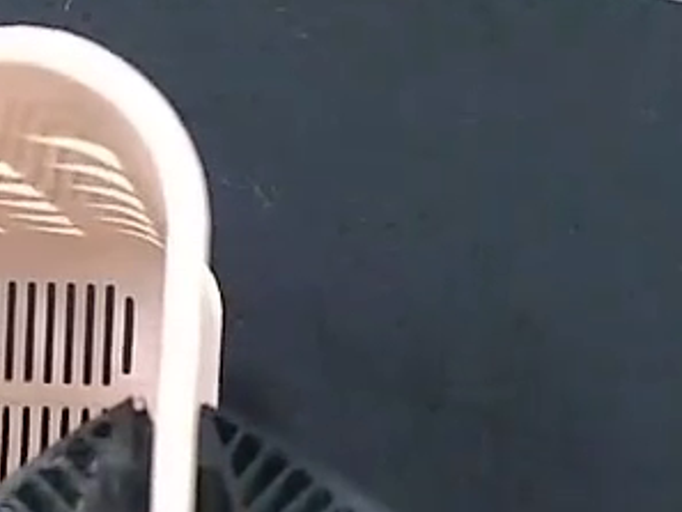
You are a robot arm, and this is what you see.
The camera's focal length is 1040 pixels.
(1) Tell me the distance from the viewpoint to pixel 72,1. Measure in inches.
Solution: Roughly 13.2 in.
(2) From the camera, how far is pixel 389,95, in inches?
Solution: Roughly 12.7 in.
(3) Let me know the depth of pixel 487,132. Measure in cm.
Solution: Roughly 31.8 cm.
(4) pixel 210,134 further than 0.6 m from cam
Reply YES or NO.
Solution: NO.
